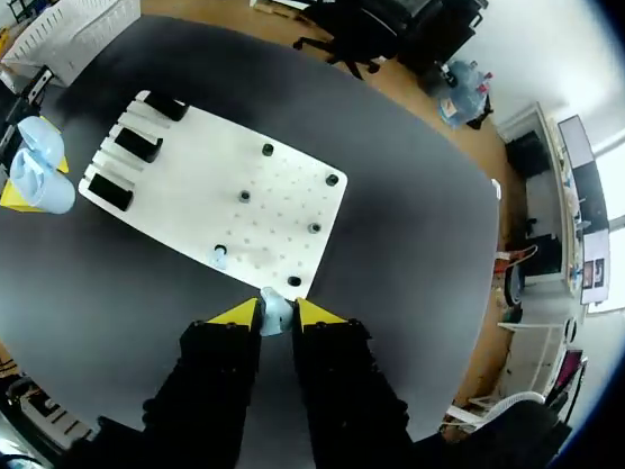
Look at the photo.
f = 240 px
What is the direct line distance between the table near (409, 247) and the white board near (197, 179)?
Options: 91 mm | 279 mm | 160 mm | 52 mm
279 mm
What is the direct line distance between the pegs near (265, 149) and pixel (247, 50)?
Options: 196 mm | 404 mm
196 mm
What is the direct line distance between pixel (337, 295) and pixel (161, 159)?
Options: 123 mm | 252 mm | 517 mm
252 mm
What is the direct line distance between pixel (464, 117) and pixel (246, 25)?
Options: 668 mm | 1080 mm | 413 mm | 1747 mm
1747 mm
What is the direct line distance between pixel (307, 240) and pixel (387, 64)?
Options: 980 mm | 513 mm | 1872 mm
1872 mm
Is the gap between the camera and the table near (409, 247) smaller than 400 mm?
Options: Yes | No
Yes
